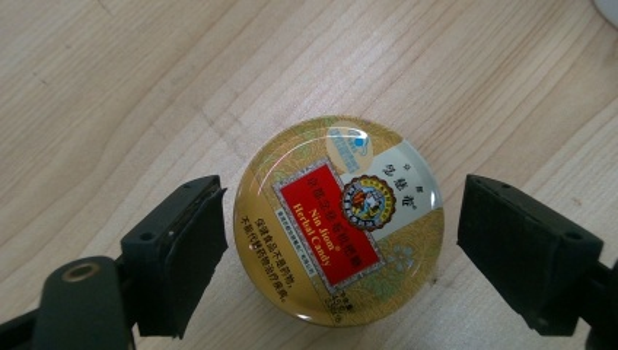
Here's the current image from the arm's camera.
how far away is the candy tin near x=338, y=222 from the camera in this shot
1: 540 mm 2: 175 mm 3: 307 mm 4: 99 mm
=> 4
How far away does the spot at pixel x=187, y=302 sit from the point where this was shot?
1: 35 mm 2: 18 mm 3: 71 mm 4: 144 mm
=> 3
Could you estimate how far the spot at pixel x=286, y=82 is from the camera?
1: 51 mm 2: 82 mm 3: 31 mm 4: 134 mm
=> 4
Q: distance between the candy tin near x=338, y=222 and the spot at pixel x=407, y=258?
1: 237 mm 2: 24 mm 3: 51 mm 4: 110 mm
=> 2
So how far is the spot at pixel x=286, y=82 from the spot at pixel x=458, y=137?
1: 175 mm 2: 75 mm 3: 115 mm
=> 2
